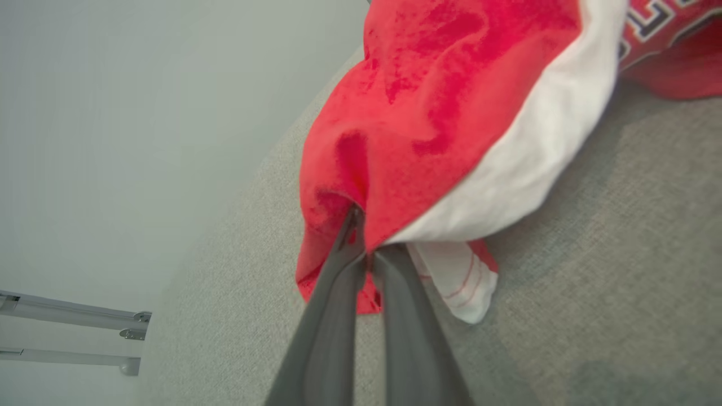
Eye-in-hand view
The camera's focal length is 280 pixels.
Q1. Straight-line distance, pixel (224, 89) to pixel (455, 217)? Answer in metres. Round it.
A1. roughly 0.59 meters

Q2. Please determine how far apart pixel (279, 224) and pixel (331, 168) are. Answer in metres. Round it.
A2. roughly 0.16 meters

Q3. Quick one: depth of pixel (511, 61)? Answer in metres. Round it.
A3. roughly 0.10 meters

